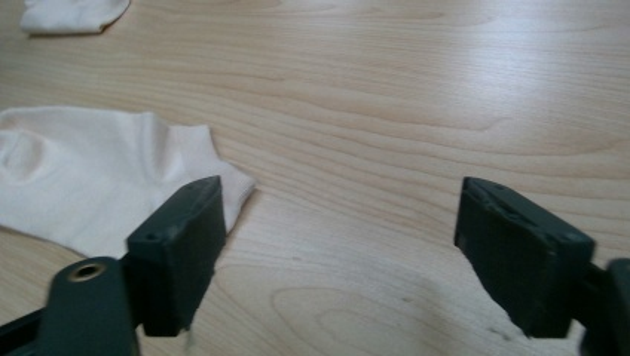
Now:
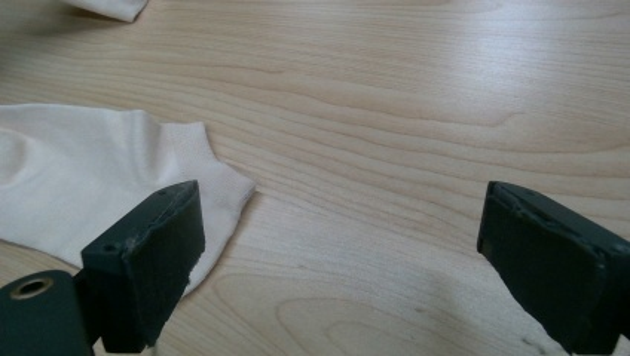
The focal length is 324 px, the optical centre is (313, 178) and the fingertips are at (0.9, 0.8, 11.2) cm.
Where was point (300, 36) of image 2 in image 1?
[302, 46]
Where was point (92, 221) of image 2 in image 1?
[103, 215]
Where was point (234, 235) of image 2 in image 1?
[233, 228]
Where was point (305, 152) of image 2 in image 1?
[302, 153]
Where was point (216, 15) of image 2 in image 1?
[223, 27]
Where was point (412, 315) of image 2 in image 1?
[399, 303]
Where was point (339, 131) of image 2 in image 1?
[335, 134]
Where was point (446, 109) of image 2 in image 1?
[437, 114]
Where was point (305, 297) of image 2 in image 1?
[298, 286]
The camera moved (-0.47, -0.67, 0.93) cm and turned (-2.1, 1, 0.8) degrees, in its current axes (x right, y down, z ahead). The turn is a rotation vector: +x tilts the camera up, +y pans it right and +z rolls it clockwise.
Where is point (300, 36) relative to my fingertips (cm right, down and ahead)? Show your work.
Match in image 1: (302, 46)
Lens distortion: small
Corrected for the turn = (302, 46) rotated by (2.1, -1, -0.8) degrees = (294, 32)
Parallax in x = 294 - 300 = -6 px, too small to triangulate
Depth by eye ~ 22.2 cm
Right of the camera ~ -0.9 cm
Down from the camera ~ -9.9 cm
From the fingertips = (right, down, depth) - fingertips = (-0.9, -9.9, 22.2) - (0.9, 0.8, 11.2) = (-1.8, -10.7, 11.0) cm
If I closed now, would that point be between the fingertips? no
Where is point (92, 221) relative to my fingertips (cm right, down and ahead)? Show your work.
Match in image 1: (103, 215)
Lens distortion: small
Corrected for the turn = (103, 215) rotated by (2.1, -1, -0.8) degrees = (96, 206)
Parallax in y = 206 - 221 = -15 px
Pixels from centre = 206 - 178 = 28 px
Depth = (focal length * move down - pixels from centre * move ahead) / parallax = (324 * (-0.67) - 28 * 0.93) / (-15) = (-217.08 - 26.04) / (-15) = -243.12 / (-15) = 16.2 cm
Right of the camera ~ -11.2 cm
Down from the camera ~ 2.2 cm
From the fingertips = (right, down, depth) - fingertips = (-11.2, 2.2, 16.2) - (0.9, 0.8, 11.2) = (-12.1, 1.4, 5.0) cm
If I closed now, would that point be between the fingertips? no
